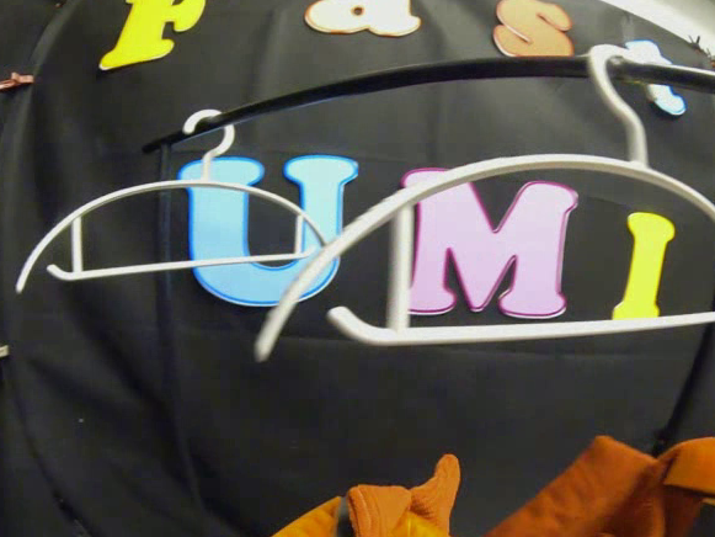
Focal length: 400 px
In camera coordinates, the black rail at (x=433, y=75) has a depth of 8.9 inches.
The estimated depth of the spot at pixel (x=86, y=84) from the camera is 24.7 inches.
The photo places the spot at pixel (x=295, y=373) at a depth of 26.6 inches.
Seen from the camera, the spot at pixel (x=633, y=302) lies at a depth of 27.6 inches.
The distance between the lens and the spot at pixel (x=364, y=244) is 26.1 inches.
Relative to the camera, the spot at pixel (x=384, y=243) sits at a depth of 26.1 inches.
From where the picture was taken, the spot at pixel (x=277, y=248) is about 26.4 inches away.
From the viewpoint of this photo, the spot at pixel (x=78, y=484) is 27.6 inches away.
